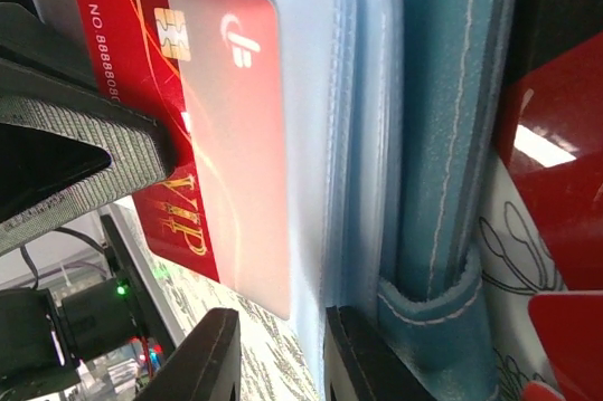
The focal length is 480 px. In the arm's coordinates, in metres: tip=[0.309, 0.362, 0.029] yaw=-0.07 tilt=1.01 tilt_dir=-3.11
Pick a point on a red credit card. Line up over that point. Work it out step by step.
Red credit card: pixel (184, 45)
Spot straight below the gripper: (312, 320)
Offset right in the picture ≈ -0.041 m
Offset up in the picture ≈ 0.048 m
Picture right, in the arm's axes = (cos(yaw), sin(yaw)) = (cos(-0.07), sin(-0.07)) = (0.998, -0.070)
Picture up, in the arm's axes = (-sin(yaw), cos(yaw)) = (0.070, 0.998)
Move = offset right * picture right + offset up * picture up = -0.041 * (0.998, -0.070) + 0.048 * (0.070, 0.998) = (-0.038, 0.051) m
New position = tip + move = (0.309, 0.362) + (-0.038, 0.051) = (0.271, 0.413) m
Distance to move = sqrt((-0.038)^2 + 0.051^2) = 0.064 m
Lined up before moving (within 0.02 m)? 0.064 >= 0.02, so no
